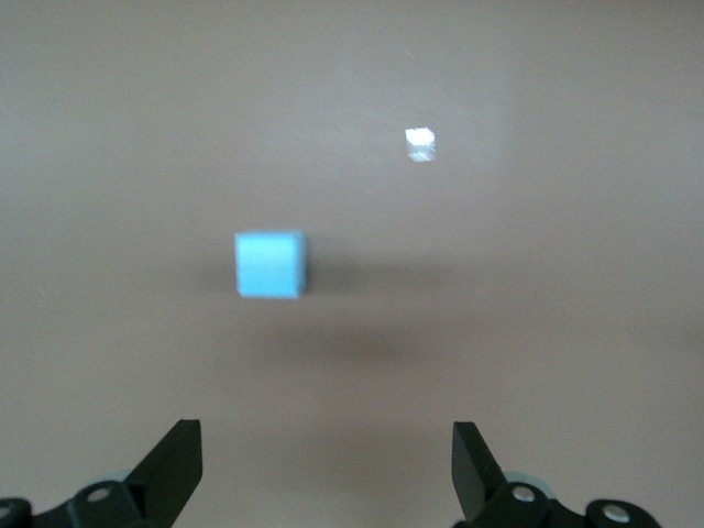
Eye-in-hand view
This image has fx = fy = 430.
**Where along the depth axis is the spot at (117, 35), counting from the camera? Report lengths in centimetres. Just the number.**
43.9

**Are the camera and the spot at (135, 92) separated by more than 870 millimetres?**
No

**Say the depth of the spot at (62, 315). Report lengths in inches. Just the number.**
19.8

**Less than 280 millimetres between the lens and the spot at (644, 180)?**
No

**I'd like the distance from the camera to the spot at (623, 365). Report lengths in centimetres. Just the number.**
50.2

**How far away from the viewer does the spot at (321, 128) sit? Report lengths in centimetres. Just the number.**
45.5

